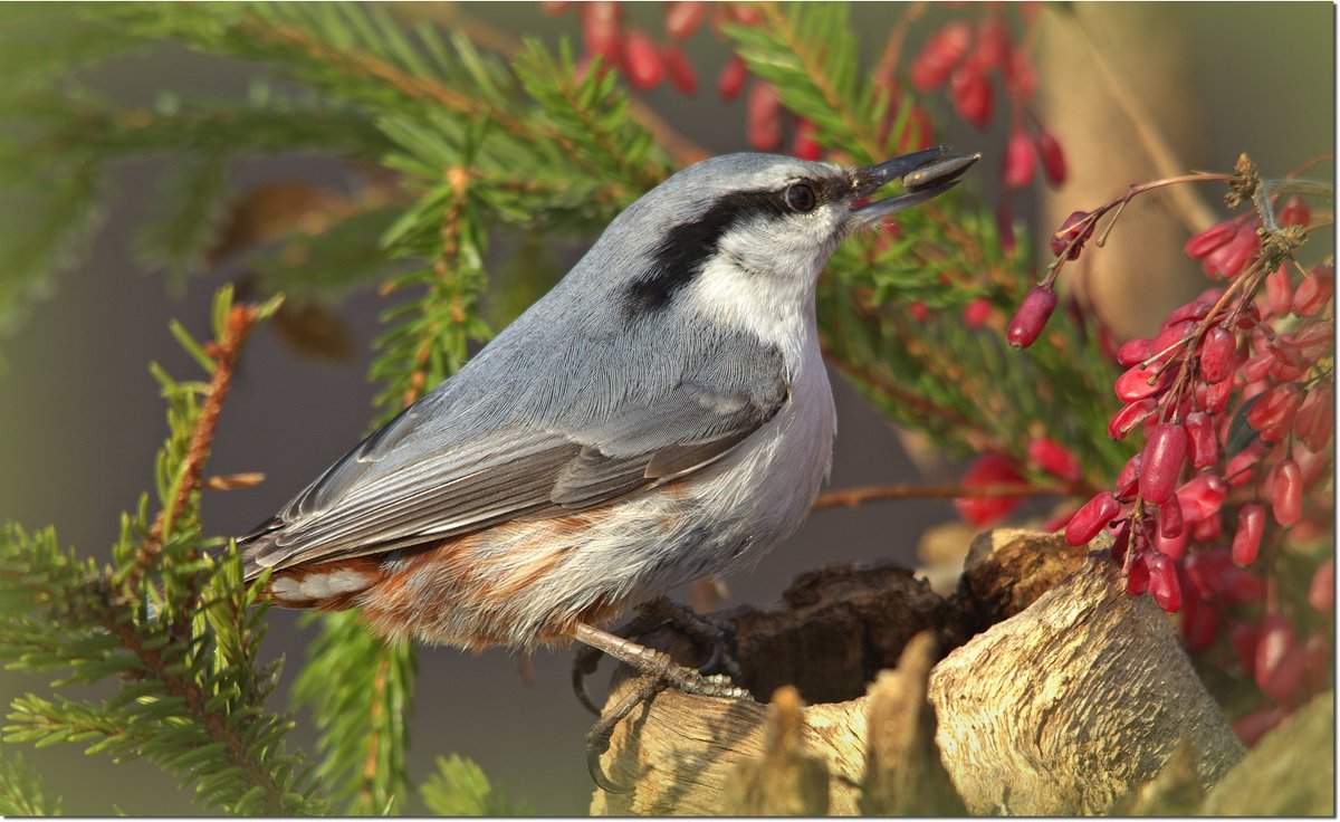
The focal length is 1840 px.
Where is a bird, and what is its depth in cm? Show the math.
Position in the image: (608, 426)
Opposite edges: (307, 608), (977, 158)
Size in the image = sqrt((977 - 307)^2 + (608 - 158)^2) = 807 px
Real size: about 14.8 cm
Distance = focal length * real size / size in the image = 1840 * 14.8 / 807 = 33.7 cm
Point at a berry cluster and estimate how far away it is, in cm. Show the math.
Position in the image: (1225, 439)
Opposite edges: (1213, 178), (1248, 741)
Size in the image = sqrt((1248 - 1213)^2 + (741 - 178)^2) = 564 px
Real size: about 8.1 cm
Distance = focal length * real size / size in the image = 1840 * 8.1 / 564 = 26.4 cm
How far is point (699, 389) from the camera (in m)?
0.341
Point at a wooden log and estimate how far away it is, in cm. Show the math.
Position in the image: (987, 693)
Opposite edges: (618, 724), (1192, 670)
Size in the image = sqrt((1192 - 618)^2 + (724 - 670)^2) = 577 px
Real size: about 8.1 cm
Distance = focal length * real size / size in the image = 1840 * 8.1 / 577 = 25.8 cm
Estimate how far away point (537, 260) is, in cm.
41.0
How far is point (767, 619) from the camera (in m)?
0.317
